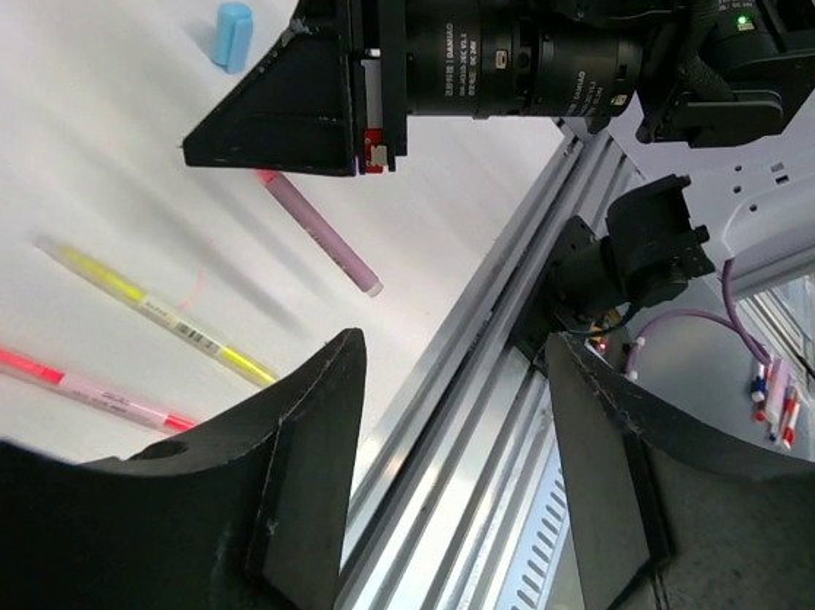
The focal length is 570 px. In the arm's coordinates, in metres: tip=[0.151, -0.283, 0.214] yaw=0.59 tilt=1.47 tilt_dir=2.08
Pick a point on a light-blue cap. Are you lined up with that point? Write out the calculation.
Light-blue cap: at (231, 35)
Spot straight below the gripper: (204, 485)
Offset right in the image ≈ -0.063 m, after correcting for the viewing angle (in raw pixels, the point is right of the landing spot)
Offset up in the image ≈ 0.274 m
Image right, in the arm's axes = (cos(yaw), sin(yaw)) = (cos(0.59), sin(0.59)) = (0.831, 0.556)
Image up, in the arm's axes = (-sin(yaw), cos(yaw)) = (-0.556, 0.831)
Move = offset right × image right + offset up × image up = -0.063 × (0.831, 0.556) + 0.274 × (-0.556, 0.831) = (-0.205, 0.193) m
New position = tip + move = (0.151, -0.283) + (-0.205, 0.193) = (-0.054, -0.090) m
Distance to move = √((-0.205)² + 0.193²) = 0.282 m
Lined up (within 0.02 m)? 0.282 ≥ 0.02, so no
